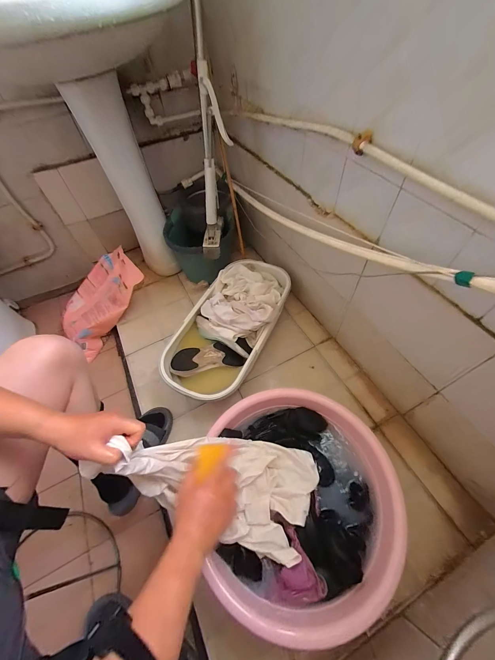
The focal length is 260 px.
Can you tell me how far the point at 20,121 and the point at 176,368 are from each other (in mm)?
832

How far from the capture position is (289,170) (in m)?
0.794

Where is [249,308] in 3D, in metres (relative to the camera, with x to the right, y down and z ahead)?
(0.006, -0.069, 0.804)

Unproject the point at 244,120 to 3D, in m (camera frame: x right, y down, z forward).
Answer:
(-0.009, -0.642, 0.788)

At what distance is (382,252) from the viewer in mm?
481

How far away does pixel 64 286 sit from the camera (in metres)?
1.171

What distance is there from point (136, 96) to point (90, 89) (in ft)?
0.550

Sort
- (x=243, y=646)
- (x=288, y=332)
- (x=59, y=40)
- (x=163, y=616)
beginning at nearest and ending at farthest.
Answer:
(x=163, y=616)
(x=59, y=40)
(x=243, y=646)
(x=288, y=332)

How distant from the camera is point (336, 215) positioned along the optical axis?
2.115 ft

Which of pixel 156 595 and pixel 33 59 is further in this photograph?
pixel 33 59

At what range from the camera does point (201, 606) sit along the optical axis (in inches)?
20.60

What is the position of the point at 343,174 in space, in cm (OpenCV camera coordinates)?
(21.4, -34.8, 57.4)

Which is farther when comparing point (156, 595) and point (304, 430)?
point (304, 430)

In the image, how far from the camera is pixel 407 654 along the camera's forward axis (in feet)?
1.381

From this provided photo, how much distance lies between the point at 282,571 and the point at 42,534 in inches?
25.71

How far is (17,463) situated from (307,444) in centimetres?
53.9

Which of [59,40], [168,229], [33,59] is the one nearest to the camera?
[59,40]

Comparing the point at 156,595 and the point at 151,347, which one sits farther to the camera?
the point at 151,347

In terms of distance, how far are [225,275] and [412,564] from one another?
2.961 ft

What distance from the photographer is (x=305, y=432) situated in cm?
60.5

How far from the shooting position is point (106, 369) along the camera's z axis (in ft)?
3.234

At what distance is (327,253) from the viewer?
80.9 centimetres

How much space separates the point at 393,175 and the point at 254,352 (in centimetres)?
50.5
